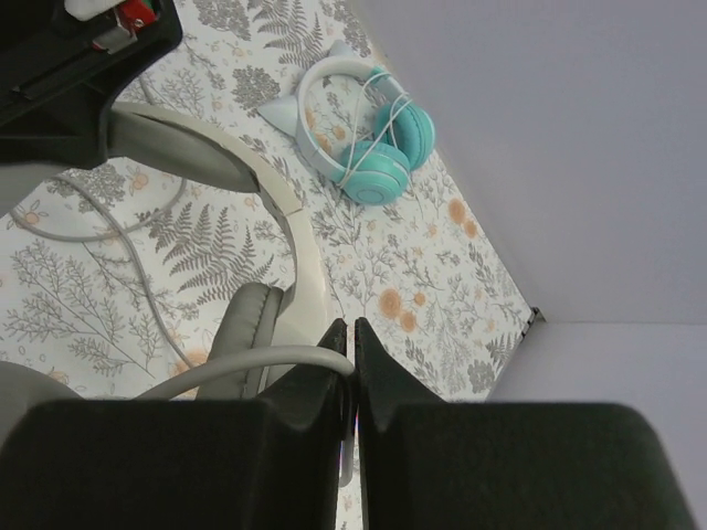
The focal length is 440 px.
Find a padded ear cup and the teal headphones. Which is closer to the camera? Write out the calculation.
Padded ear cup: at (246, 328), depth ≈ 17.0 cm
Teal headphones: at (371, 171), depth ≈ 49.6 cm
Depths: 17.0 < 49.6
Closer to the camera: padded ear cup
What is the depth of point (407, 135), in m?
0.535
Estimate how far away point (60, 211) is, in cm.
37.1
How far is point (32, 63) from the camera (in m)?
0.109
